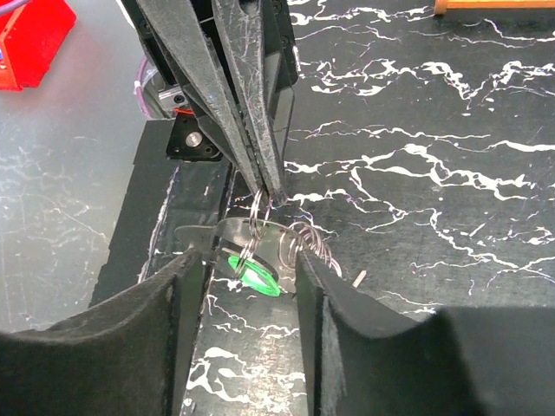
I need to know if the spot at pixel x=325, y=390 is closer than 21 cm to the camera. Return a boolean.
=> true
I need to know if the spot at pixel x=101, y=368 is closer than 3 cm to the camera. Return a boolean.
=> false
I need to know if the spot at pixel x=290, y=315 is closer than 20 cm to the camera. Return a boolean.
=> false
I need to know if the spot at pixel x=65, y=44 is closer than 80 cm to the camera. Return a boolean.
=> true
I need to know if the spot at pixel x=90, y=170 is closer than 80 cm to the camera. Return a boolean.
=> true
I need to know if the spot at pixel x=553, y=207 is closer than 50 cm to the camera. Return a boolean.
=> true
Quick one: depth of the spot at pixel x=1, y=305? (in cm) Reply in plain English.
=> The spot at pixel x=1, y=305 appears at a camera distance of 40.7 cm.
The spot at pixel x=101, y=368 from the spot at pixel x=1, y=305, distance? (in cm) Reply in plain English.
=> In the real scene, the spot at pixel x=101, y=368 and the spot at pixel x=1, y=305 are separated by 45.4 cm, point to point.
